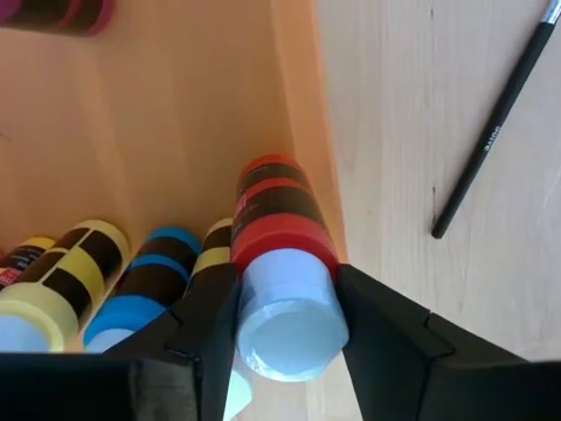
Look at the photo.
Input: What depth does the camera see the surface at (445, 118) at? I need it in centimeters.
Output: 18.3 cm
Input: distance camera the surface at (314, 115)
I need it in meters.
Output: 0.180 m
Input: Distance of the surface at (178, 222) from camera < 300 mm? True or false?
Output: true
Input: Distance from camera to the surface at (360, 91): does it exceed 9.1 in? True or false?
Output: false
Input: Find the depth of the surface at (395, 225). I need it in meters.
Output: 0.203 m
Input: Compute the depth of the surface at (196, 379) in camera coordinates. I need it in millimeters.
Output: 57 mm
